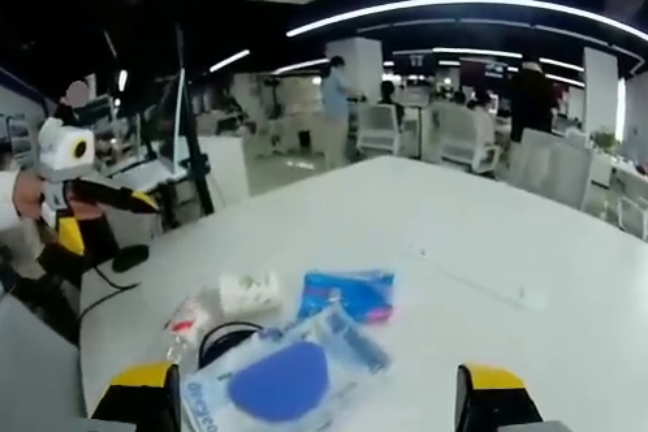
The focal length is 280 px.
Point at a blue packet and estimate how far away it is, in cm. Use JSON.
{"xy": [362, 292], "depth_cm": 38.0}
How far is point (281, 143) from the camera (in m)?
4.74
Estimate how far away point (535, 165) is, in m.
1.06
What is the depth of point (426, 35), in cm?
375.6
